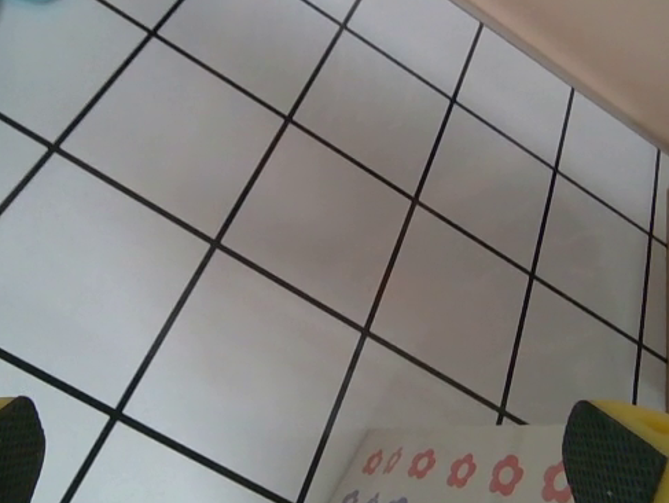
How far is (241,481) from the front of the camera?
0.864 ft

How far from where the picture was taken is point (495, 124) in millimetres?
424

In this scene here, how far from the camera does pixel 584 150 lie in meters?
0.459

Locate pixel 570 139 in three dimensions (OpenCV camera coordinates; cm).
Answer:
(19.4, -9.3, 45.6)

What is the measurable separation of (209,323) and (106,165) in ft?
0.335

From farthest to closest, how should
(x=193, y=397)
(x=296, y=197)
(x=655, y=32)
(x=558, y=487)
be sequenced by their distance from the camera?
1. (x=655, y=32)
2. (x=296, y=197)
3. (x=193, y=397)
4. (x=558, y=487)

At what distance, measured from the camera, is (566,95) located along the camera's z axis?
1.559 ft

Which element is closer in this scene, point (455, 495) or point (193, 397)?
point (455, 495)

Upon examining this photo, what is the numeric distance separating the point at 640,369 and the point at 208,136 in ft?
1.112

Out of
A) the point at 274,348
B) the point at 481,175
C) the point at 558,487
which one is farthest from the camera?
the point at 481,175

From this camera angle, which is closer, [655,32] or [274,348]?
[274,348]

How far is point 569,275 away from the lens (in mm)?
403

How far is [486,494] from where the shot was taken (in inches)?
7.26

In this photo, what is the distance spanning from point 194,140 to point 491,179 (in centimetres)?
21.7

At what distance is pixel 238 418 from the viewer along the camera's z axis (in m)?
0.272

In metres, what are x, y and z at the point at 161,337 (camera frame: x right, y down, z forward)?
(-0.087, 0.043, 0.269)

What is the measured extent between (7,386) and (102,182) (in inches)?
4.35

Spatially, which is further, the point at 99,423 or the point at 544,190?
the point at 544,190

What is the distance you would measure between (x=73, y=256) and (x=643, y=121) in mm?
508

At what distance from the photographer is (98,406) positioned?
0.247 metres

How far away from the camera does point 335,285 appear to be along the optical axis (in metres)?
0.320

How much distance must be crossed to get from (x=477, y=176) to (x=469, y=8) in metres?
0.165

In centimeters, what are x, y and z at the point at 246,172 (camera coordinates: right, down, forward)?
(-5.2, -4.7, 31.9)
